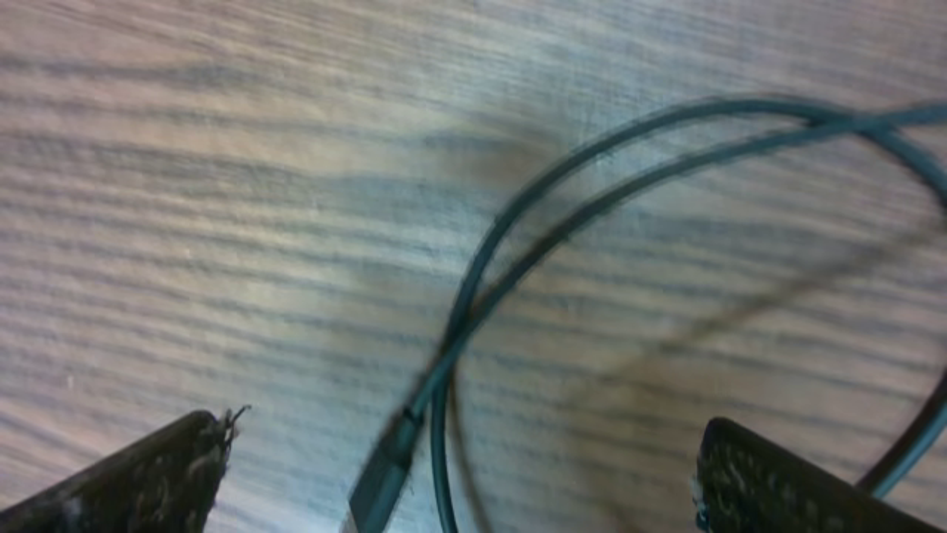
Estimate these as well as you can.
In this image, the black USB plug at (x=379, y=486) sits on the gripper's left.
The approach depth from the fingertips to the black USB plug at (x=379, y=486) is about 3.0 centimetres.
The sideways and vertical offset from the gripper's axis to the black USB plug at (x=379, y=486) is 2.7 centimetres to the left and 4.8 centimetres down.
